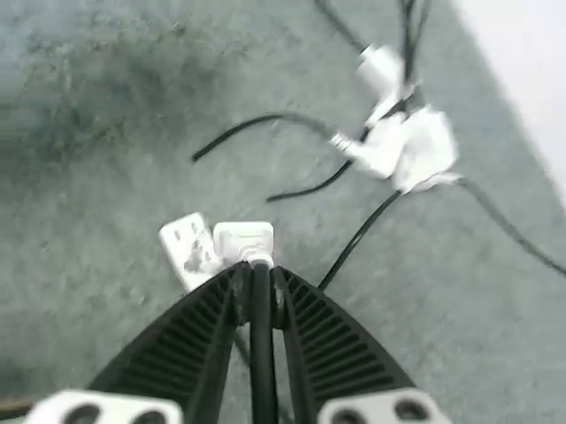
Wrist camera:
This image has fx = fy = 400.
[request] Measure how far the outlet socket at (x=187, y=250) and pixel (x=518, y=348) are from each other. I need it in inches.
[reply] 13.5 in
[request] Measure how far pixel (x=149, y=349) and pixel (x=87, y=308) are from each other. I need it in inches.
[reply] 8.0 in
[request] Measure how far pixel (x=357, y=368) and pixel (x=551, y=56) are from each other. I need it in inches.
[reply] 17.5 in
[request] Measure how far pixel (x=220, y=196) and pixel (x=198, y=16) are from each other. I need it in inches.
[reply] 5.8 in
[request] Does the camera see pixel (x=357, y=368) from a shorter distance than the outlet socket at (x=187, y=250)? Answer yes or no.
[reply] yes
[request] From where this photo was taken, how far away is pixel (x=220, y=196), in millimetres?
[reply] 308 mm
